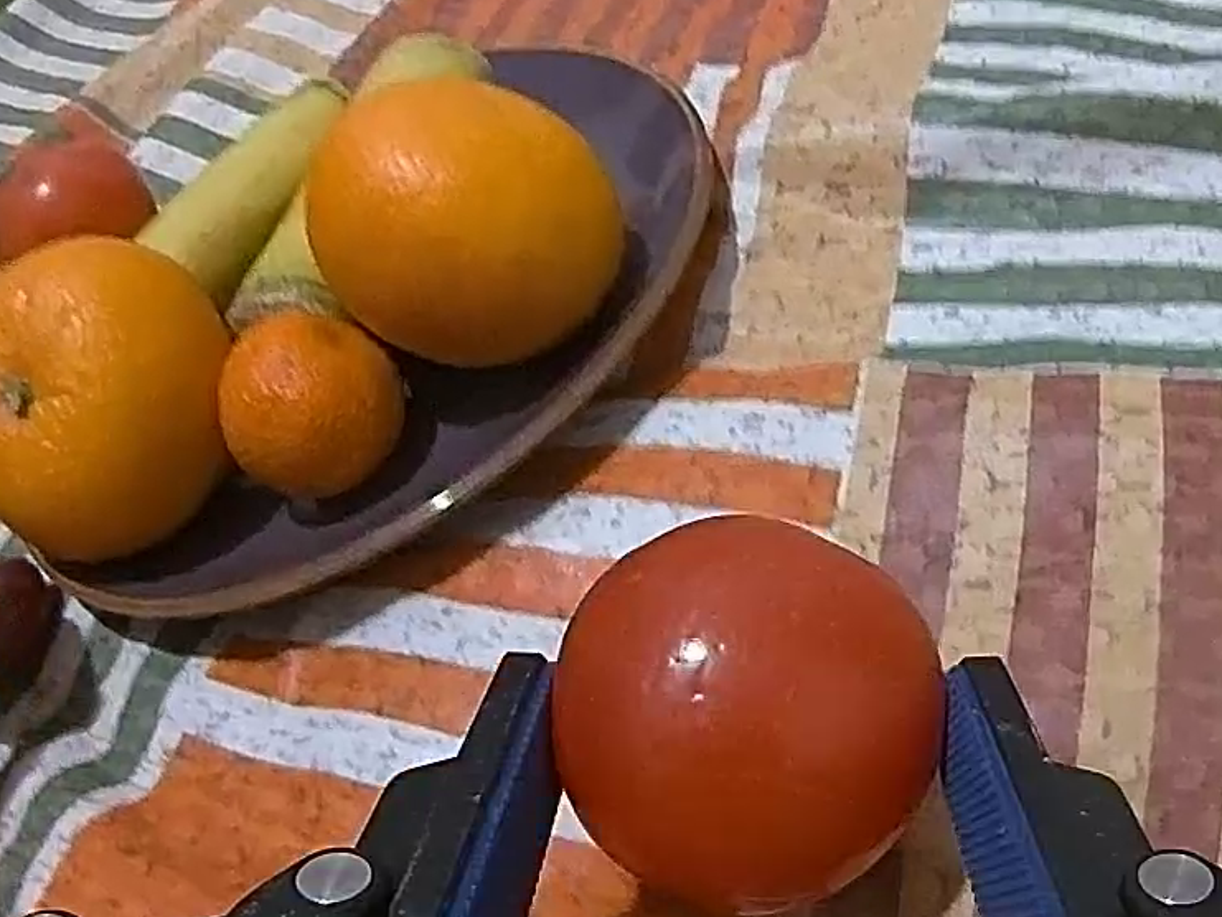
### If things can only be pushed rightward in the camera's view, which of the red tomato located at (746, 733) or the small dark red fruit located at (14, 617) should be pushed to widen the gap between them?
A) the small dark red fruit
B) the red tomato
B)

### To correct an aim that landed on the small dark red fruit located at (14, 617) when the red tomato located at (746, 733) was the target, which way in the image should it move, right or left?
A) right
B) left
A)

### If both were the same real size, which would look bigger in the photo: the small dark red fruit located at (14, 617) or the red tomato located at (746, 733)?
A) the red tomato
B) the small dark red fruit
A)

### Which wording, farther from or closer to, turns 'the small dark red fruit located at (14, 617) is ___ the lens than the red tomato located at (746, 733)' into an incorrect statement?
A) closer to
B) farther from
A)

